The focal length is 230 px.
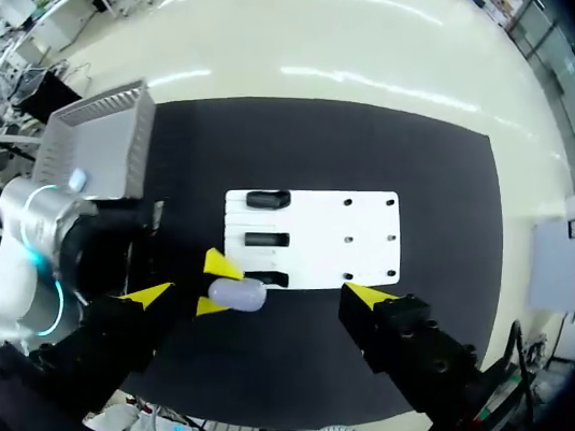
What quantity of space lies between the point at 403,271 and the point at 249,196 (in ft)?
0.97

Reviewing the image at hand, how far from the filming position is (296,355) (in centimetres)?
33.4

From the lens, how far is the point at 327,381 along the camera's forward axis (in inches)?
12.92

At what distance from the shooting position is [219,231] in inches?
14.03

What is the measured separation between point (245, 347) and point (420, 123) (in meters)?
0.56

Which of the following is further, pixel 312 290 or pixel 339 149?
pixel 339 149

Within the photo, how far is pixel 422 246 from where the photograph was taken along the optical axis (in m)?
0.37

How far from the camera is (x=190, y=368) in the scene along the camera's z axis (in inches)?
12.58

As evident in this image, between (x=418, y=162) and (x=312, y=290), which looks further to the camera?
(x=418, y=162)

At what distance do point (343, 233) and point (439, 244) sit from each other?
0.21 m

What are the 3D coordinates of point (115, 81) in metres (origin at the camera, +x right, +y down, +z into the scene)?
(-1.400, -1.120, 1.229)

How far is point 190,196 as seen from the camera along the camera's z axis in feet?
1.19

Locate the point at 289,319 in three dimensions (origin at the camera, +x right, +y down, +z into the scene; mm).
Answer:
(6, 169, 342)

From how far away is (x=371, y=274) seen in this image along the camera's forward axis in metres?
0.35

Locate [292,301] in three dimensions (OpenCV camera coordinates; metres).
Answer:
(0.010, 0.138, 0.347)

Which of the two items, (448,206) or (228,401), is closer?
(228,401)

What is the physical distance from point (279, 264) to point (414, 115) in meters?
0.41

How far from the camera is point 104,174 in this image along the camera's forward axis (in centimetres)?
36.5

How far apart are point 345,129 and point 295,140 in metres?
0.10

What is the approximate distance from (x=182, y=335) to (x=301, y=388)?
23.4 centimetres

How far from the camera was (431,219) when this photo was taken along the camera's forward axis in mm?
375
